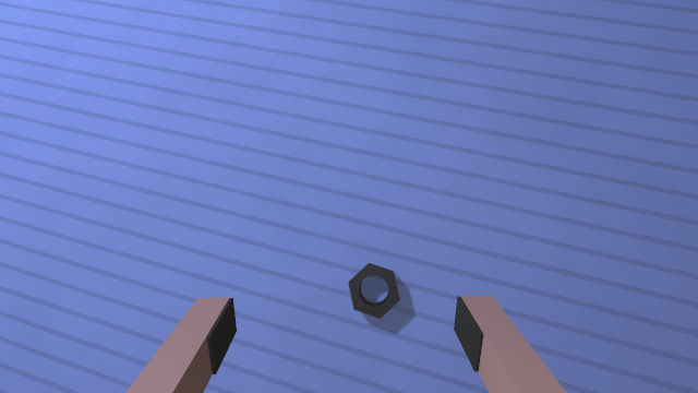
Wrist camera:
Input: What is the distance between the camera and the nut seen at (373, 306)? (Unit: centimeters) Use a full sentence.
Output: From where the picture was taken, the nut seen at (373, 306) is about 17.4cm away.
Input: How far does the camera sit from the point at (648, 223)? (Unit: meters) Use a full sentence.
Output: The range from the camera to the point at (648, 223) is 0.177m.
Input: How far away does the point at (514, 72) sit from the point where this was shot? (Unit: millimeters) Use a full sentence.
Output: In this image, the depth of the point at (514, 72) is roughly 200mm.
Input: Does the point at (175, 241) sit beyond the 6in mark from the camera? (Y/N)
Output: Y
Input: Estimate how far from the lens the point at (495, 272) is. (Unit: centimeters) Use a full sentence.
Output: Relative to the camera, the point at (495, 272) sits at a depth of 18.2cm.
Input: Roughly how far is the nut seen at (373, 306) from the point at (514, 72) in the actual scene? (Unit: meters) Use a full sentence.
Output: The real-world distance between the nut seen at (373, 306) and the point at (514, 72) is approximately 0.167m.
